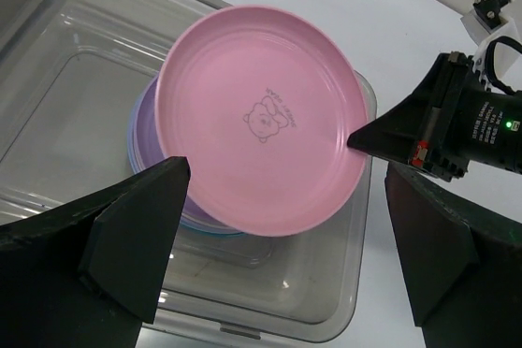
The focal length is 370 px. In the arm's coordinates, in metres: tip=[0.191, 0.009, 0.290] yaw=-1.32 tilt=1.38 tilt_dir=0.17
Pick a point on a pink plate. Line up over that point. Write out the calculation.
Pink plate: pixel (260, 102)
Spot straight below the gripper: (182, 258)
Gap right in the image ≈ 0.029 m
Gap up in the image ≈ 0.116 m
Image right, in the arm's axes = (cos(yaw), sin(yaw)) = (cos(-1.32), sin(-1.32)) = (0.248, -0.969)
Image up, in the arm's axes = (-sin(yaw), cos(yaw)) = (0.969, 0.248)
Move = gap right · image right + gap up · image up = 0.029 · (0.248, -0.969) + 0.116 · (0.969, 0.248) = (0.120, 0.001) m
New position = tip + move = (0.191, 0.009) + (0.120, 0.001) = (0.311, 0.010) m
Distance to move = √(0.120² + 0.001²) = 0.120 m
Lined up before moving (within 0.02 m)? 0.120 ≥ 0.02, so no
